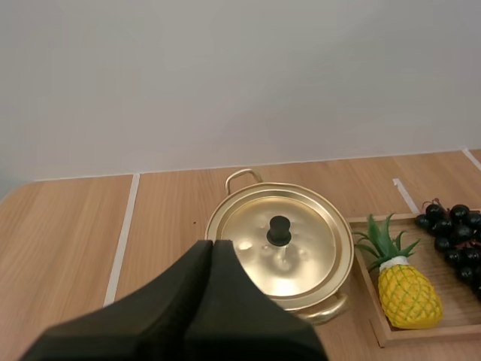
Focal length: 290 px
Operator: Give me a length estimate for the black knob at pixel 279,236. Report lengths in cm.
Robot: Around 3.4 centimeters long.
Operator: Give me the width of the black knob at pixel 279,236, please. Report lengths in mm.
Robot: Around 22 millimeters, I'd say.
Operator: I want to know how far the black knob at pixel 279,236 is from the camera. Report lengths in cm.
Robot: About 32.4 centimeters from the camera.
